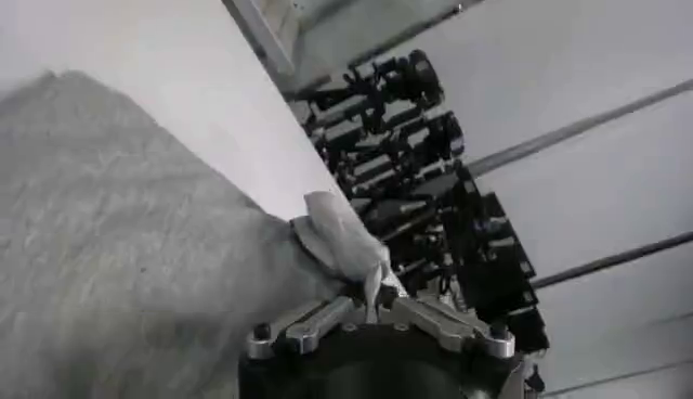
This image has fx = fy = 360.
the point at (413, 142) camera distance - 1290mm.
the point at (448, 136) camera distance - 1210mm.
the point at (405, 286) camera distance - 1571mm.
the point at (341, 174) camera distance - 1212mm.
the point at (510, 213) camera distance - 2174mm.
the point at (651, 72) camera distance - 1633mm.
